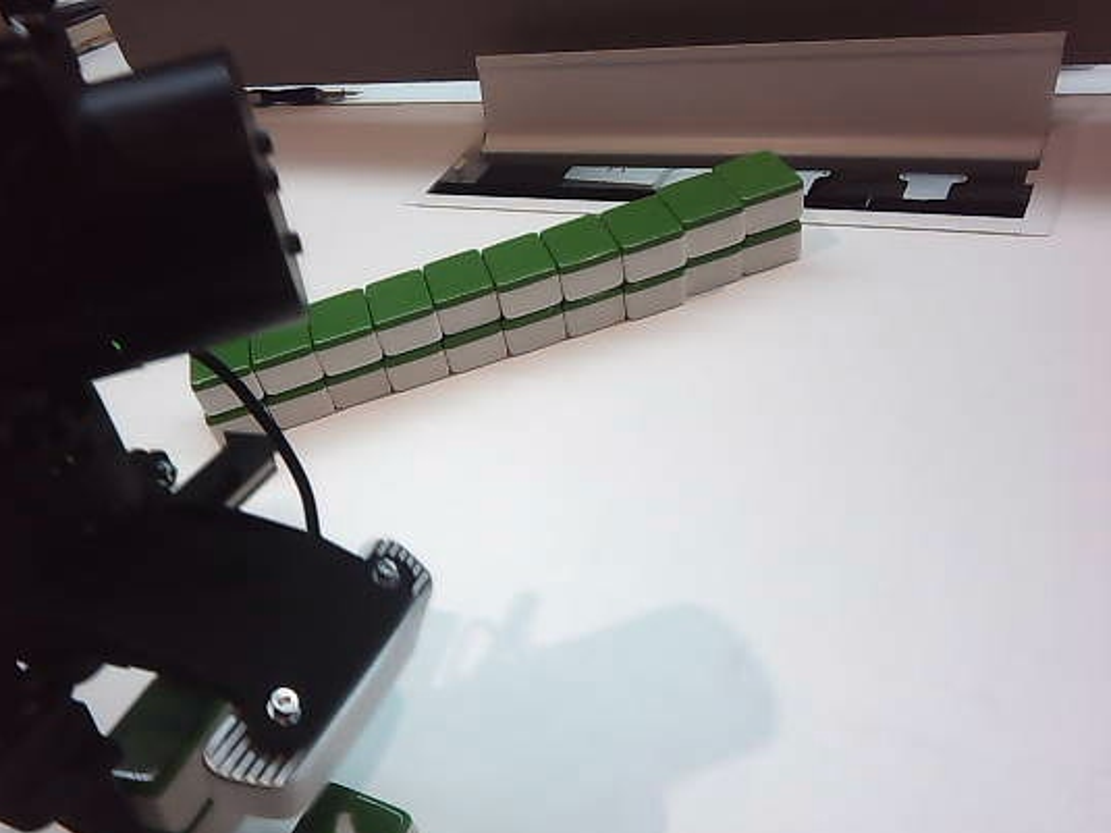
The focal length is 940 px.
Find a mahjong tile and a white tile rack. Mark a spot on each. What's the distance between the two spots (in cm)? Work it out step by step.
Mahjong tile: at (165, 757), depth: about 26.5 cm
White tile rack: at (756, 94), depth: about 59.2 cm
Offset across the image: about 42.0 cm
Depth offset = 59.2 - 26.5 = 32.7 cm
Distance = sqrt(offset across the image^2 + depth offset^2) = sqrt(42.0^2 + 32.7^2) = 53.2 cm
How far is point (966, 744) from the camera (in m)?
0.30
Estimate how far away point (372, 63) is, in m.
0.76
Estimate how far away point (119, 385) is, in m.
0.58
